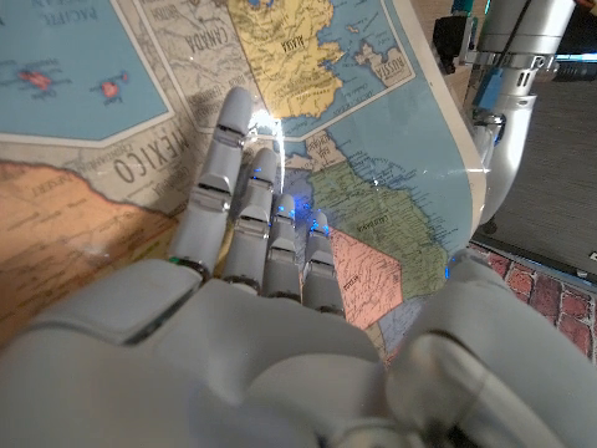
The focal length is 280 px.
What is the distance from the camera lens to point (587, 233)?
4.319 feet

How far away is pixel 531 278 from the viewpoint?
2.595 ft

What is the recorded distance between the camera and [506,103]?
0.734 feet

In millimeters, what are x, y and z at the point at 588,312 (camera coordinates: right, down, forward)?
(776, 219, 688)

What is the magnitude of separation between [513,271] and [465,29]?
0.841 m

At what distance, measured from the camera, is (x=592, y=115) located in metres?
1.175

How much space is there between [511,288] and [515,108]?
74.3cm

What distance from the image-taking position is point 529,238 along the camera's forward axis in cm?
148.0

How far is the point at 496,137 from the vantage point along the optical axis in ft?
0.759

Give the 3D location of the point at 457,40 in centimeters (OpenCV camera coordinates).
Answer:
(13.4, -14.2, 23.0)

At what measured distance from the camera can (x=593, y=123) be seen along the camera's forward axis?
3.871ft

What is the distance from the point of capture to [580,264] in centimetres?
137.2

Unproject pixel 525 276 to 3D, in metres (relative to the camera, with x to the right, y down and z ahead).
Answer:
(0.689, 0.148, 0.796)

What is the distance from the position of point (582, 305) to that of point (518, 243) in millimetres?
961

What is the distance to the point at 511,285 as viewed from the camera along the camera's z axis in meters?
0.771
